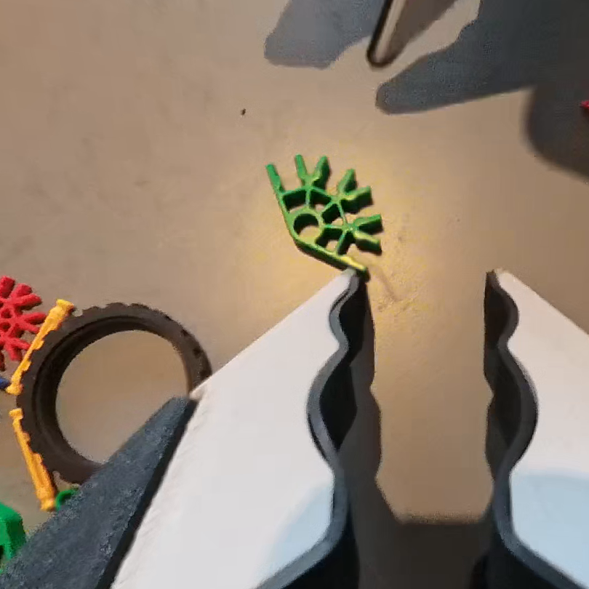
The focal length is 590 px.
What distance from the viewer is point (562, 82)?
0.513 feet

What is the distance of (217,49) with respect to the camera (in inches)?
6.90

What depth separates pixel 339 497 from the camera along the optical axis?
2.95 inches

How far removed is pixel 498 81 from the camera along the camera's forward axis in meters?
0.160

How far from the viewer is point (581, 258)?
0.479 feet

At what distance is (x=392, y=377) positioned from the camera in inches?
5.87

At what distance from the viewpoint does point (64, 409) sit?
0.162 meters

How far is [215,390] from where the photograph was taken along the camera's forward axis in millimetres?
100

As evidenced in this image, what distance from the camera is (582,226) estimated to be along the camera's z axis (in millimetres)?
148
